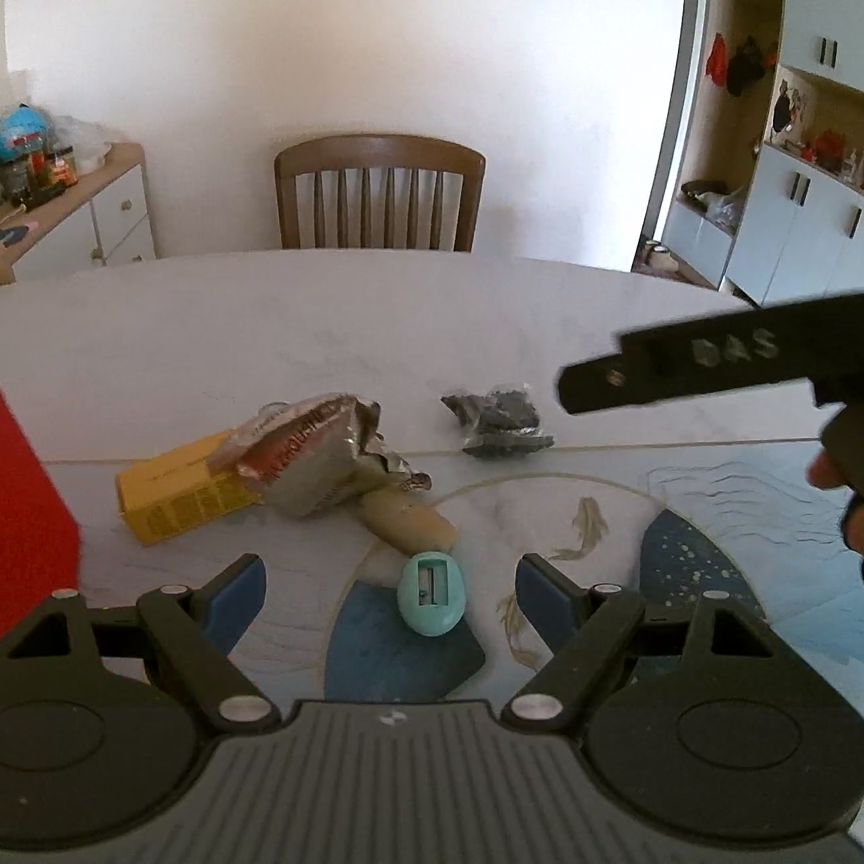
(1) If the two were slid sideways, each keeping its distance from the camera, until they overlapped in the picture, which of the wooden chair at pixel (377,193) or the beige cylinder at pixel (407,522) would be partly hidden?
1. the wooden chair
2. the beige cylinder
Solution: 1.
(2) Comparing closeness to the camera, which of these claims is accurate: the crumpled foil packet at pixel (310,458) is nearer or the wooden chair at pixel (377,193) is nearer?
1. the wooden chair is nearer
2. the crumpled foil packet is nearer
Solution: 2.
(3) If you rotated this photo by 180 degrees, would the teal egg-shaped sharpener at pixel (431,593) be the higher of the two, compared with the wooden chair at pixel (377,193)?
1. yes
2. no
Solution: 1.
(4) Discarding the one that sits higher in the picture, which of the crumpled foil packet at pixel (310,458) or the wooden chair at pixel (377,193) is kept?
1. the crumpled foil packet
2. the wooden chair
Solution: 1.
(5) Trimming one side off the image so that the yellow box at pixel (177,496) is cut out, which side goes, the right or left?
1. left
2. right
Solution: 1.
